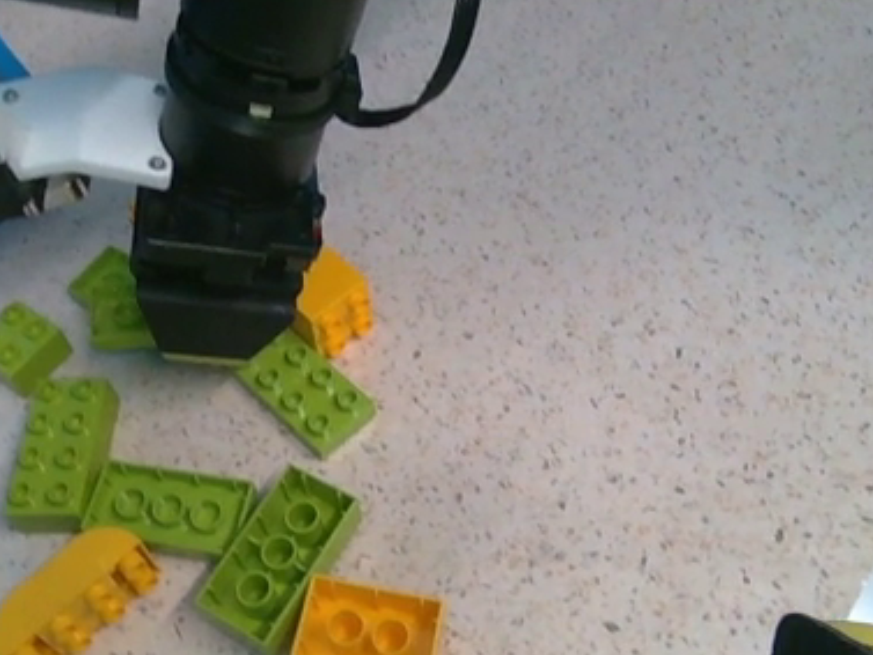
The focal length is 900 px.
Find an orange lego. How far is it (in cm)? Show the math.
Position in the image: (369, 633)
Endpoints: (300, 619), (435, 651)
Apparent size = √((435 - 300)² + (651 - 619)²) = 139 px
Physical size ≈ 4.8 cm
Distance from the camera = focal length × physical size / apparent size = 900 × 4.8 / 139 = 31.1 cm
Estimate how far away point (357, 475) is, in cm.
36.6
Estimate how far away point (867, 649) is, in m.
0.078
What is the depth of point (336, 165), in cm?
47.1
